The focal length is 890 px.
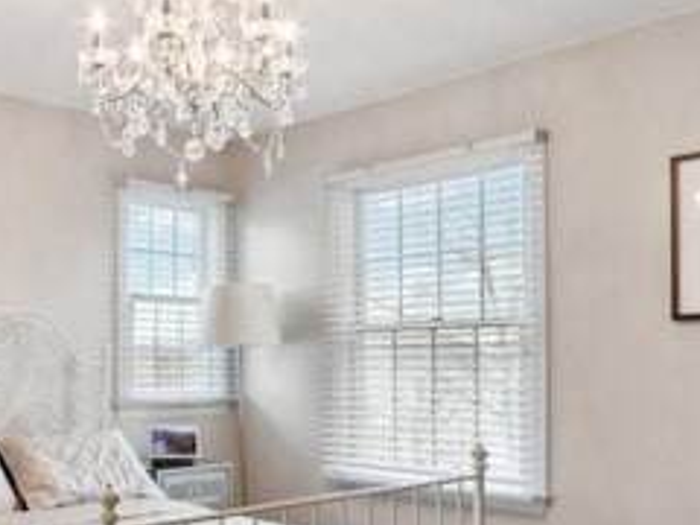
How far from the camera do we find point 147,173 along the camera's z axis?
466 cm

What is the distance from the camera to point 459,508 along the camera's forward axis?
396 cm

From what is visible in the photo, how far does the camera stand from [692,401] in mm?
3564

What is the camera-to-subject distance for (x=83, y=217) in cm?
432

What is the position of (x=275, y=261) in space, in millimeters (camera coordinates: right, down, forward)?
(-413, -4, 4842)

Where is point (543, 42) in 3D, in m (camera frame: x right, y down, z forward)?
(0.70, -0.84, 3.92)

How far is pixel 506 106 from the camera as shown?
4101 mm

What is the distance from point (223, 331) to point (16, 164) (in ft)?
4.18

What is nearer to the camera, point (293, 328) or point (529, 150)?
point (529, 150)

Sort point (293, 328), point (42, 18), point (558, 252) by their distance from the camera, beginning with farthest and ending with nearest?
1. point (293, 328)
2. point (558, 252)
3. point (42, 18)

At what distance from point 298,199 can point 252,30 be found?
7.68ft

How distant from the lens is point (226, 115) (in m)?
2.66

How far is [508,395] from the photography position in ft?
13.1

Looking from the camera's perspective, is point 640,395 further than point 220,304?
No

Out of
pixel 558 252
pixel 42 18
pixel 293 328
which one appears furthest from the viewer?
pixel 293 328

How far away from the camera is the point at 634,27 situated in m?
3.79

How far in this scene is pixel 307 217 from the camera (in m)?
4.72

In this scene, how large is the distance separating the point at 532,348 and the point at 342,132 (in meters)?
1.44

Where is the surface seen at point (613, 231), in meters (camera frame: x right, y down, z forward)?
(0.95, -0.10, 3.80)

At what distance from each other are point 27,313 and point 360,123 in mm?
1846

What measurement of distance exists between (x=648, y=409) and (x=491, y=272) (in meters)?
0.83

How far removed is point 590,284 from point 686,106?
703 mm

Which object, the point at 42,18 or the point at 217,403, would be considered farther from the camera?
the point at 217,403
